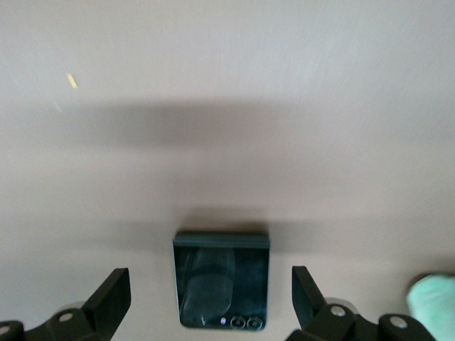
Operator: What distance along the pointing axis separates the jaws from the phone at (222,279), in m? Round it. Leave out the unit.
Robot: 0.04
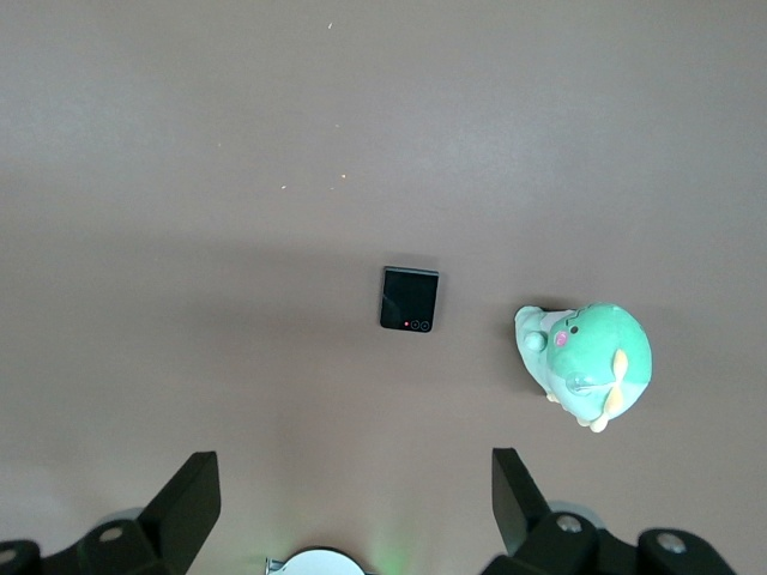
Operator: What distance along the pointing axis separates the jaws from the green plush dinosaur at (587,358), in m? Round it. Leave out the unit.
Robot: 0.29
